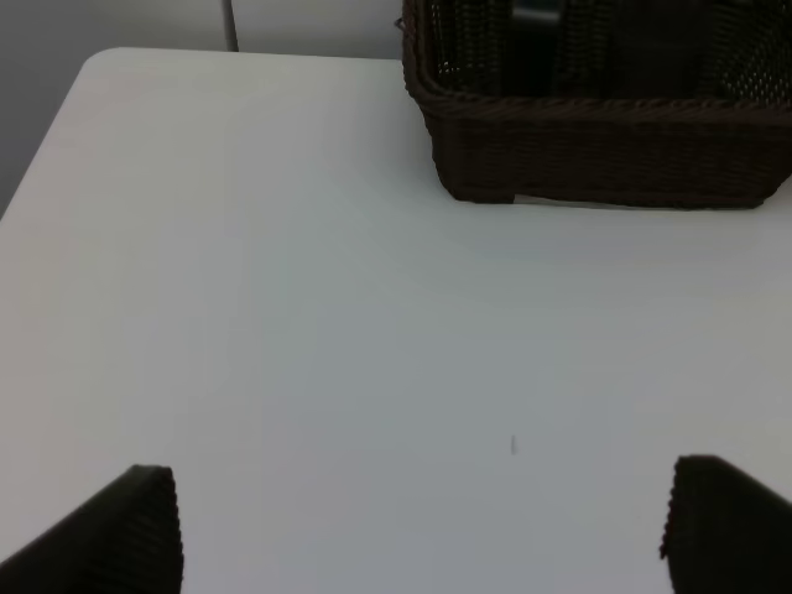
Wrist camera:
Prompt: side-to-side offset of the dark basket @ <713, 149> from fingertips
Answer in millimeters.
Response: right by 197 mm

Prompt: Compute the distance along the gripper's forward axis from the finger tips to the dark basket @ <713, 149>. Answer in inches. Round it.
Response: 15 in

